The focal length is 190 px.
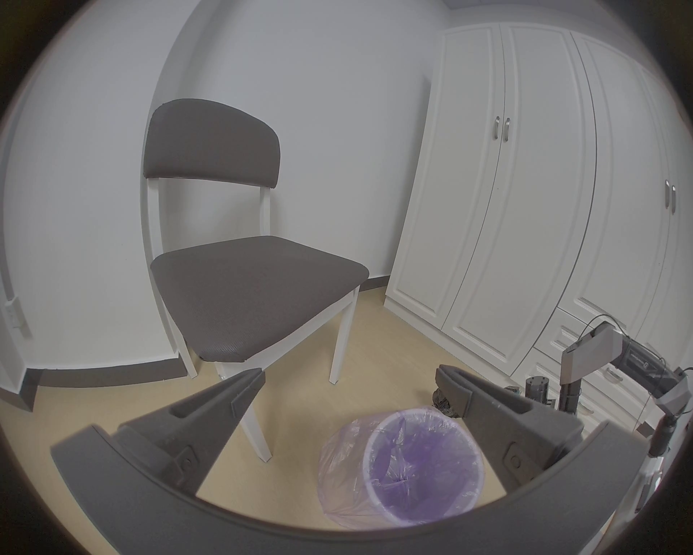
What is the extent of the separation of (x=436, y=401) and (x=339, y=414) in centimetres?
30.9

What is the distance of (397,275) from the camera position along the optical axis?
1.04 m

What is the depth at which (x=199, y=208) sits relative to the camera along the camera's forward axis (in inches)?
21.53

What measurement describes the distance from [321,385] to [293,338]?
0.42 metres

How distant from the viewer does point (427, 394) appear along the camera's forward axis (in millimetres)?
604

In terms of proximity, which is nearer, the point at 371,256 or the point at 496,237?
the point at 496,237

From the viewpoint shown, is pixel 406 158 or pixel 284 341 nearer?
pixel 284 341

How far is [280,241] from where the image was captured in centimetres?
51.5

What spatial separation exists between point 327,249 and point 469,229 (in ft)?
2.28

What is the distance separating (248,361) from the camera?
19.9 cm

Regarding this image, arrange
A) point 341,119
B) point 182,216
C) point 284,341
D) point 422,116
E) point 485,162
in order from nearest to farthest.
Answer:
point 284,341, point 182,216, point 485,162, point 341,119, point 422,116

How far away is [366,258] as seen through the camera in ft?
3.94

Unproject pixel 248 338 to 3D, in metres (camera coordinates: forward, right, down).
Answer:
(0.172, -0.100, 0.061)

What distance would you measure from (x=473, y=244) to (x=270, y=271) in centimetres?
78.8

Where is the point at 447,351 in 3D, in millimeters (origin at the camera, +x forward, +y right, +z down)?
(845, 519, 371)

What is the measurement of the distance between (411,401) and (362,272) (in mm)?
514

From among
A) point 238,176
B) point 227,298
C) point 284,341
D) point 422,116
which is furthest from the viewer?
point 422,116

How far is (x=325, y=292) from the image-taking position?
0.29 m

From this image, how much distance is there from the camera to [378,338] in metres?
0.88

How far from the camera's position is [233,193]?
0.61 m

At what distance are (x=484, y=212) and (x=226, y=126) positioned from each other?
3.050 feet

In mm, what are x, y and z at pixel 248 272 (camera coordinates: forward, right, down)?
(300, -169, -11)

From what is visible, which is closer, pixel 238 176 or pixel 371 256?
pixel 238 176
